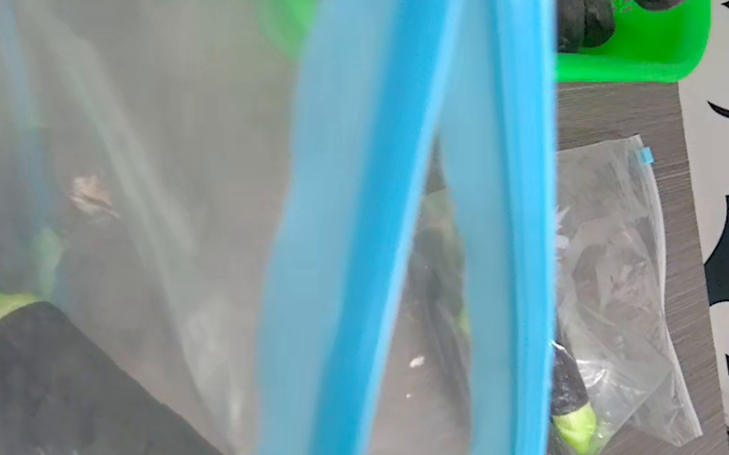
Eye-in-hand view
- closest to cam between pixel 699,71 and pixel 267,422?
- Pixel 267,422
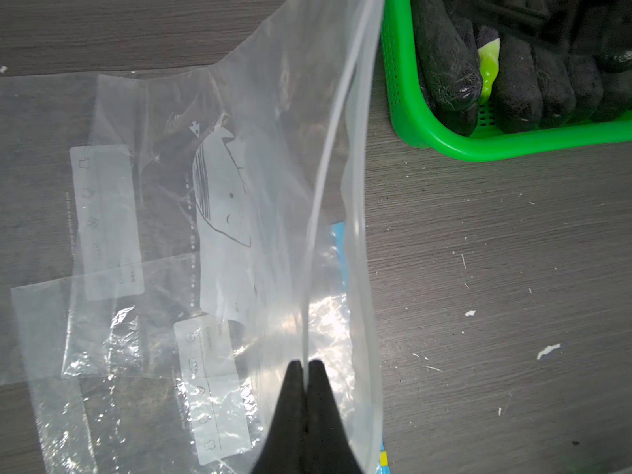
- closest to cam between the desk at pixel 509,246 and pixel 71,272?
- Pixel 71,272
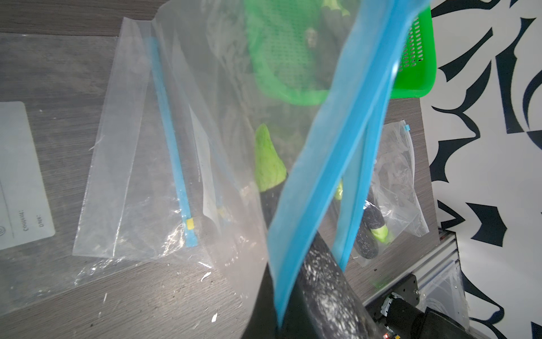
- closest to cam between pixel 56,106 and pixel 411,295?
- Pixel 56,106
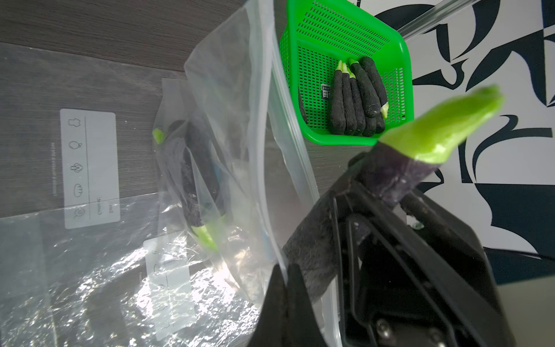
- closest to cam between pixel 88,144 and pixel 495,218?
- Pixel 88,144
